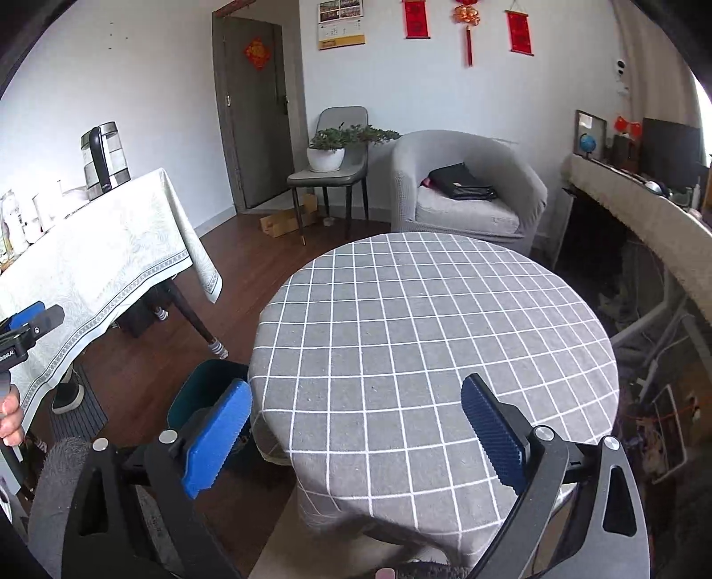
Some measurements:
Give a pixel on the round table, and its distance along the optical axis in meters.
[426, 334], 0.306 meters
